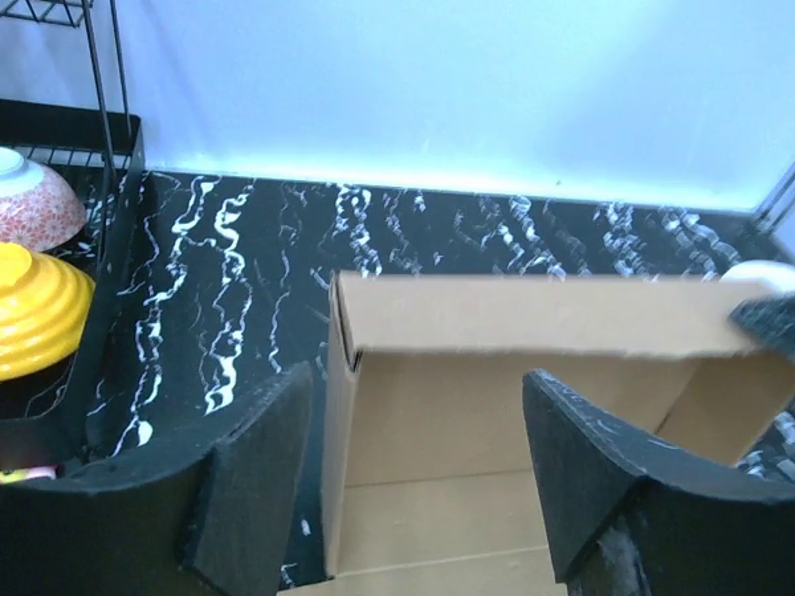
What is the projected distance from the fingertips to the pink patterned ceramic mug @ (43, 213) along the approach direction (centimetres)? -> About 25.5 centimetres.
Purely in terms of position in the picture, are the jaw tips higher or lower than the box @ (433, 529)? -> Higher.
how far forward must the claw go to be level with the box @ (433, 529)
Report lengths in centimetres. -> About 3.3 centimetres.
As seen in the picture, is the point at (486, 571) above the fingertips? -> No.
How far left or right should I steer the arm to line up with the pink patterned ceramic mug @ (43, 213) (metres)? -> 0.318 metres to the left.
